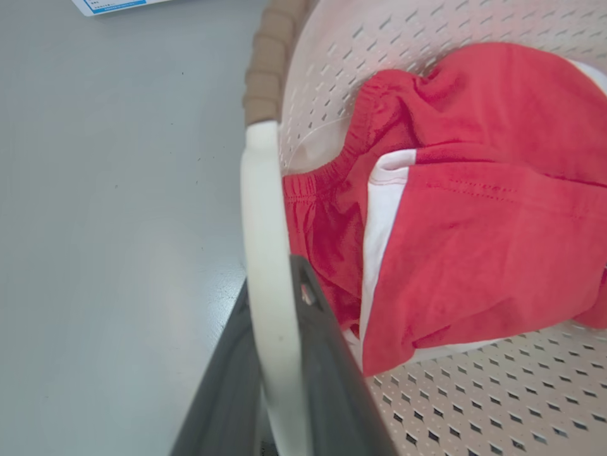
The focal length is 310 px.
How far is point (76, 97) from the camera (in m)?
0.22
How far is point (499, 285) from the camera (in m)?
0.15
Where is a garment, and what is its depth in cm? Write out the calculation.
Location: (502, 130)
Edges: (436, 67), (493, 337)
Size in the image = √((493 - 436)² + (337 - 67)²) = 276 px
True size ≈ 15.2 cm
Distance = focal length · true size / size in the image = 310 · 15.2 / 276 = 17.1 cm
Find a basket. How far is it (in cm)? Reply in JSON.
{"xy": [569, 390], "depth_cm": 17.2}
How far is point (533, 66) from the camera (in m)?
0.16
